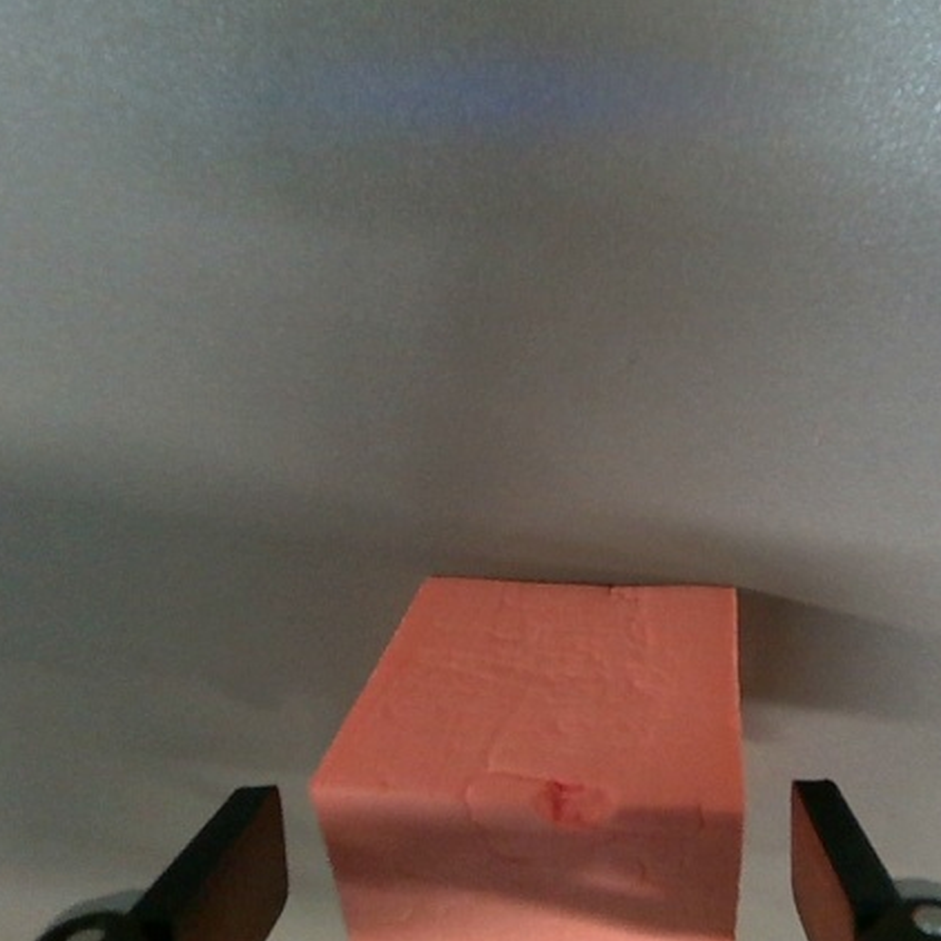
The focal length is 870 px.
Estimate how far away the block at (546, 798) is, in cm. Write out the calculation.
Actual size ≈ 6.1 cm
Opposite edges: (313, 798), (743, 798)
Size in pixels = 743 - 313 = 430 px
Distance = focal length × actual size / size in pixels = 870 × 6.1 / 430 = 12.3 cm
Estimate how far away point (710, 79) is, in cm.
13.3
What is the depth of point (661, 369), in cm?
15.3
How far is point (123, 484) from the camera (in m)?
0.175
